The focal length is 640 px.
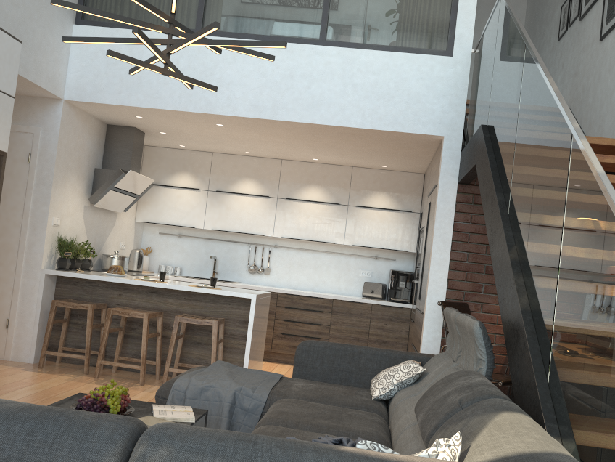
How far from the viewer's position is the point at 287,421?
9.89ft

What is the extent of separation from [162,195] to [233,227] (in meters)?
0.97

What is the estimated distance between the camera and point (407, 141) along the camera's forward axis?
5.95m

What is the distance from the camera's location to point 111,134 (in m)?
6.88

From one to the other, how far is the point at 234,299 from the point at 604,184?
4.30 m

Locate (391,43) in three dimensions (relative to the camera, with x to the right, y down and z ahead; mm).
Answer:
(749, -1654, 5714)

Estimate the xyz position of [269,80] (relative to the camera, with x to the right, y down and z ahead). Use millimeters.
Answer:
(-338, -1338, 5759)

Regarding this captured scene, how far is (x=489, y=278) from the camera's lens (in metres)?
5.45

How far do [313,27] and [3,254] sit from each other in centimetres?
347

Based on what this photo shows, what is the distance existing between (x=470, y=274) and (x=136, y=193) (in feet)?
12.5

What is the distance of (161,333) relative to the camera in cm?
572

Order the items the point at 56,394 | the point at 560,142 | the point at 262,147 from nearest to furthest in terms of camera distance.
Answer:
the point at 560,142 → the point at 56,394 → the point at 262,147

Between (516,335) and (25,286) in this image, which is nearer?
(516,335)

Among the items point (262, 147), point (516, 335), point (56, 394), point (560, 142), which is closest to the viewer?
point (560, 142)

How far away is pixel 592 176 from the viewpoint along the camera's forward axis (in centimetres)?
209

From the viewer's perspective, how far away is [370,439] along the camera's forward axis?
2.95m

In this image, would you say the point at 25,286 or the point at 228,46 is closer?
the point at 228,46

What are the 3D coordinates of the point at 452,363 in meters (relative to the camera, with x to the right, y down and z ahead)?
(0.81, 0.74, 3.56)

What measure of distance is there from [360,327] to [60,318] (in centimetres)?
319

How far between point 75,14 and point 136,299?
105 inches

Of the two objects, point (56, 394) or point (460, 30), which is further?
point (460, 30)

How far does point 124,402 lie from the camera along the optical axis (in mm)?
3048

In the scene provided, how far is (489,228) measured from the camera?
12.1 feet
